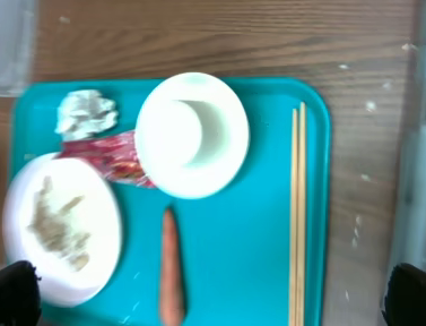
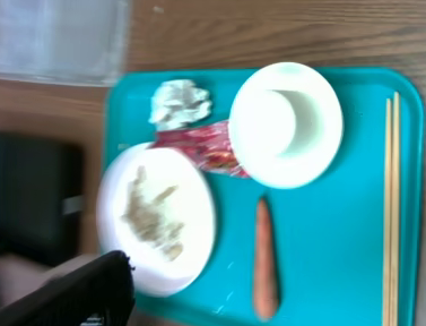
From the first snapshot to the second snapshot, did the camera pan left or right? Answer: Left
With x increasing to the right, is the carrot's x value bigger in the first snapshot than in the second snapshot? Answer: No
